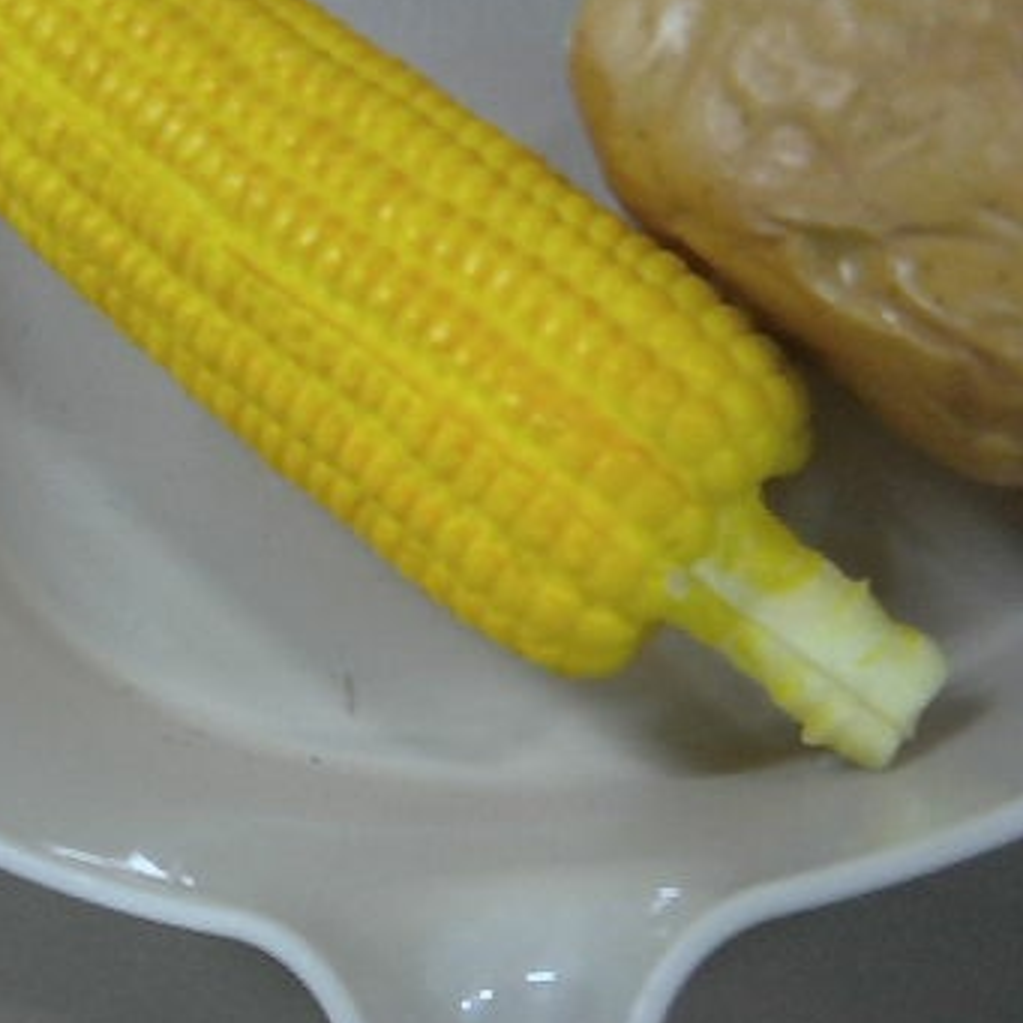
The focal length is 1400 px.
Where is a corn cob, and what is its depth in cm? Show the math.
Position in the image: (433, 331)
Edge pixels: (255, 446), (505, 135)
Size in the image = √((505 − 255)² + (446 − 135)²) = 399 px
Actual size ≈ 4.9 cm
Depth = focal length × actual size / size in the image = 1400 × 4.9 / 399 = 17.2 cm
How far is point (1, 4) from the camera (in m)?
0.183
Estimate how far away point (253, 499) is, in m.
0.210
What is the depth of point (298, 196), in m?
0.167
